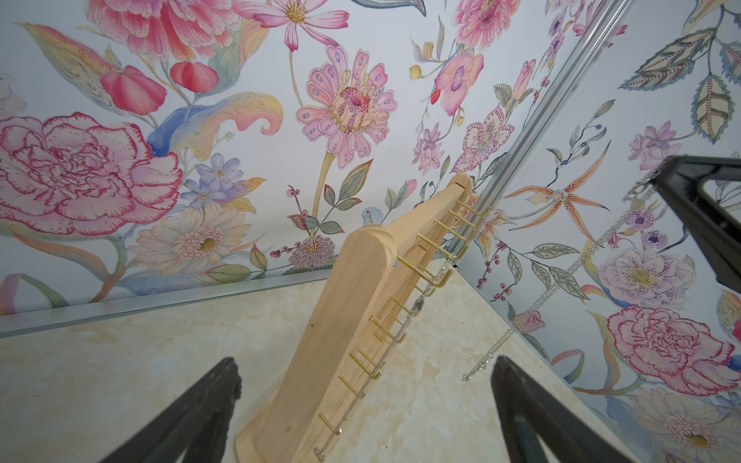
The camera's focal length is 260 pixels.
Prompt: What's the horizontal offset of the pale wooden jewelry display stand seen at <345, 340> from the tool tip in this view?
Response: left by 1.2 cm

Prompt: How far to go forward till I'm level with the pale wooden jewelry display stand seen at <345, 340>?
Response: 4.2 cm

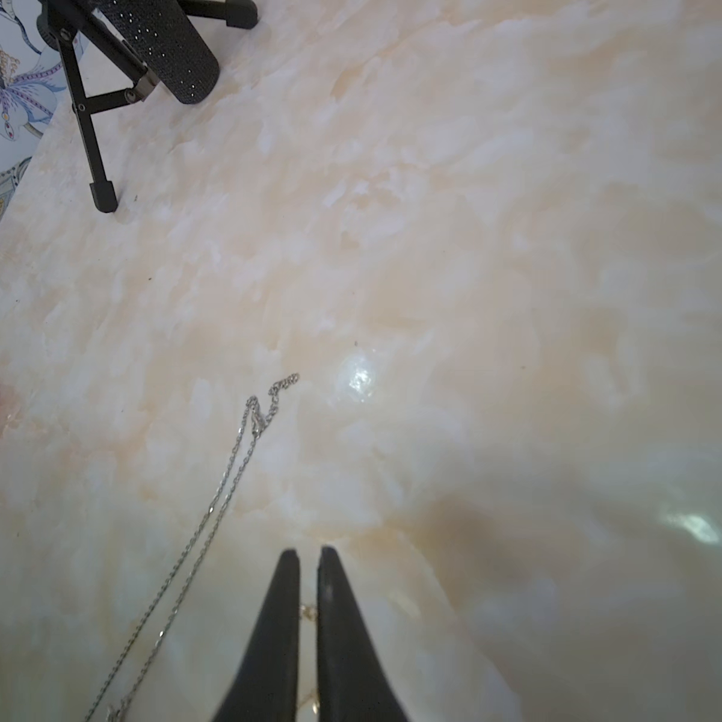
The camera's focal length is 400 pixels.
Prompt: What's the horizontal offset of the black tripod seen at <169, 33> from the tool tip in this view?
Response: left by 8.9 cm

Prompt: How far to go forward till I'm level with the black tripod seen at <169, 33>?
Response: 24.7 cm

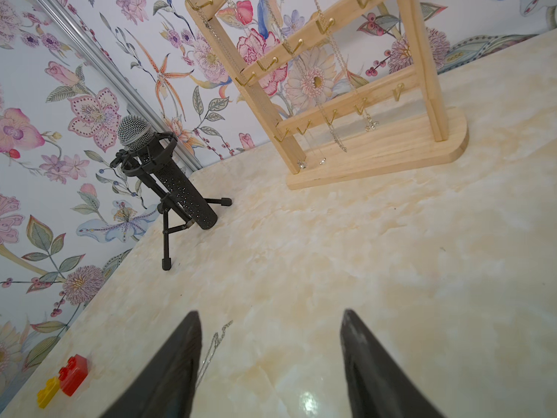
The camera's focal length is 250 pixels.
Prompt: What's the horizontal offset of the pale wooden jewelry display stand seen at <426, 140> from the tool tip in this view?
Response: right by 18.1 cm

Prompt: How far to go forward till I'm level with the pale wooden jewelry display stand seen at <426, 140>?
Response: 22.3 cm

